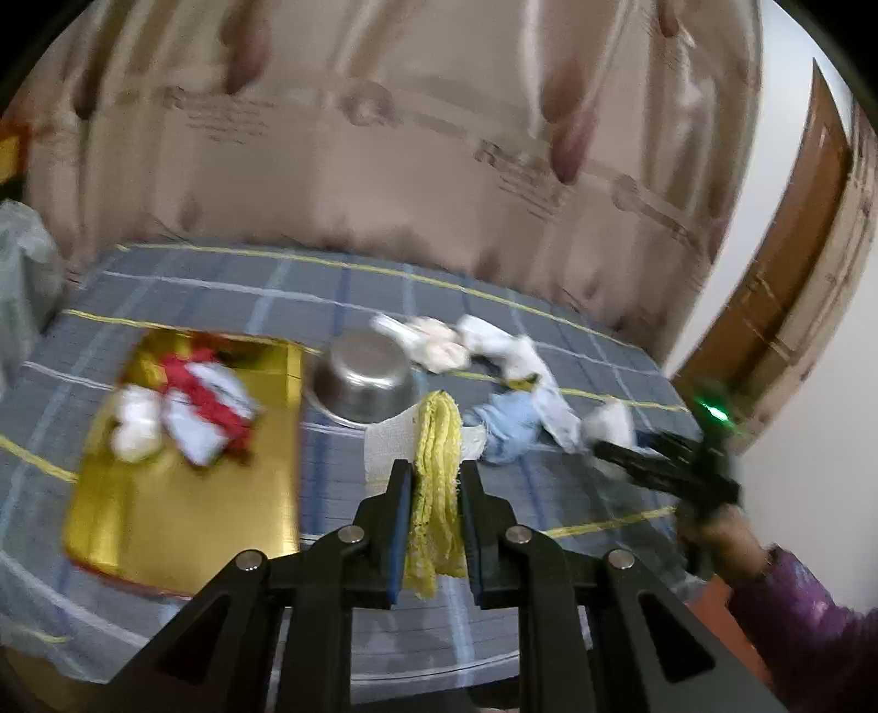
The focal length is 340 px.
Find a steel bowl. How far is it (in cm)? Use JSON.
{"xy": [364, 374], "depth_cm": 31.7}
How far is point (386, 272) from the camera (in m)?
0.547
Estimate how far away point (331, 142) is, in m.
0.399
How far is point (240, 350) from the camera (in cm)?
29.5
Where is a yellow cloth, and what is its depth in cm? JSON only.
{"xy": [434, 553], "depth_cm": 10.2}
